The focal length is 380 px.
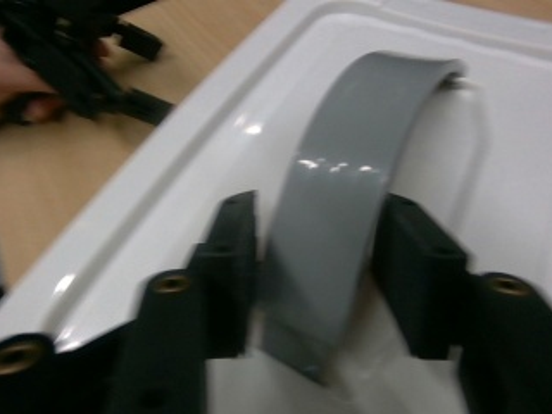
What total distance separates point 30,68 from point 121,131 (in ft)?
0.26

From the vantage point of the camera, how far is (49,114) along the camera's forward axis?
34.5 cm

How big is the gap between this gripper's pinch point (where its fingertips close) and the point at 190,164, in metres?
0.07

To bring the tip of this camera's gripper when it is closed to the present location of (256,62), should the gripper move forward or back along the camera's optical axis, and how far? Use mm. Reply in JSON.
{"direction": "forward", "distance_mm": 60}

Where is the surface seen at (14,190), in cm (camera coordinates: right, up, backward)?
(-21.2, 1.3, -30.4)

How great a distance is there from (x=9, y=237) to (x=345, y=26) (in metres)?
0.28

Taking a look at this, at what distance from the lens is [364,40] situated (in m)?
0.19

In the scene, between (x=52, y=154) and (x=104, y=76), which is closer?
(x=104, y=76)

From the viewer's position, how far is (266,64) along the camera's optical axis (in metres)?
0.17

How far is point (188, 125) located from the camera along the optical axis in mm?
157

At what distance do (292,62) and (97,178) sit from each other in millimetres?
201

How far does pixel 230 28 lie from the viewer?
0.40 m

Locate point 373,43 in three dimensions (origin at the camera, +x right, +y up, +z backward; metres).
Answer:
(0.049, 0.081, -0.185)

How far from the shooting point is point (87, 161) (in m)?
0.31

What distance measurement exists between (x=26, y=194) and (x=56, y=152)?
4.4 cm

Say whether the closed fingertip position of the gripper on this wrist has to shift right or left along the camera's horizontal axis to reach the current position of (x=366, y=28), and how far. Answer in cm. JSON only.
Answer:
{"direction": "right", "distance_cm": 3.7}

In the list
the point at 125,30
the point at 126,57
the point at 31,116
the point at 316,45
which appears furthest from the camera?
the point at 126,57

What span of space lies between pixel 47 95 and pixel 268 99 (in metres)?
0.24

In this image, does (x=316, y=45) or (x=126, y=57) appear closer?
(x=316, y=45)

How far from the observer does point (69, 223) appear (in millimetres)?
283

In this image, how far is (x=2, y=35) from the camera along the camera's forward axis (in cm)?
26.0

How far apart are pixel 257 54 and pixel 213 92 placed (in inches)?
1.19

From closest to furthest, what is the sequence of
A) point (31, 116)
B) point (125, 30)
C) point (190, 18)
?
point (31, 116) → point (125, 30) → point (190, 18)

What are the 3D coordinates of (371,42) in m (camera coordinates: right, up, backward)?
(0.048, 0.082, -0.186)

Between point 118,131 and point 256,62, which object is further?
point 118,131

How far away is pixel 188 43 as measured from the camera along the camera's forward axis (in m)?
0.39

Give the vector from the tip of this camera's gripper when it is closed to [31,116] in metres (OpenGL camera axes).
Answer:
(-0.218, 0.084, -0.207)
